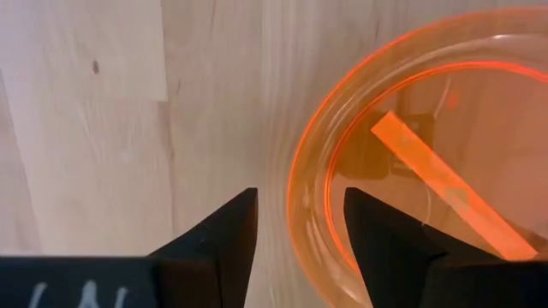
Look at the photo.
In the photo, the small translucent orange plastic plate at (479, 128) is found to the right of the gripper.
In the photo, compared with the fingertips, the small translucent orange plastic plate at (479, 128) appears higher.
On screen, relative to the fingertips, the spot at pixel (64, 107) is higher.
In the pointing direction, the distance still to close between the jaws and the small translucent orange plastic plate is 2.2 centimetres.
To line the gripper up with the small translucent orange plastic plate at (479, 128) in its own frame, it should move 8.0 centimetres to the right and 2.6 centimetres up.
